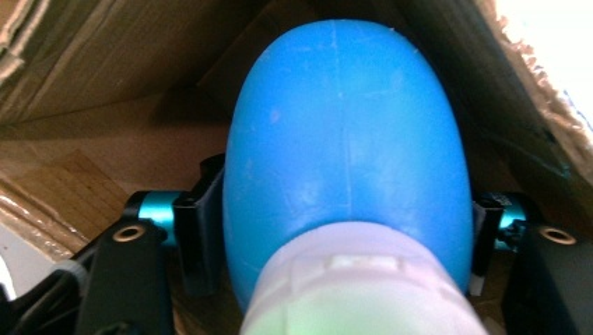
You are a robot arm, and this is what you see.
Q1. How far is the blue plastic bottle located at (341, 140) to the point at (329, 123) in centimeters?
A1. 0.5 cm

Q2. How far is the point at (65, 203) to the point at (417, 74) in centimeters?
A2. 10.1 cm

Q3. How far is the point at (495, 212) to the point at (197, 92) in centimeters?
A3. 17.5 cm

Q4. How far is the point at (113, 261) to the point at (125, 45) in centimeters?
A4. 6.4 cm

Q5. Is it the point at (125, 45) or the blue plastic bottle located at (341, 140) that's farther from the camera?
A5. The point at (125, 45)

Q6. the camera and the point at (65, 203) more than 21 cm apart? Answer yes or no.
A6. No

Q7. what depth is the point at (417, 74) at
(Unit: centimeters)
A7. 7.4 cm

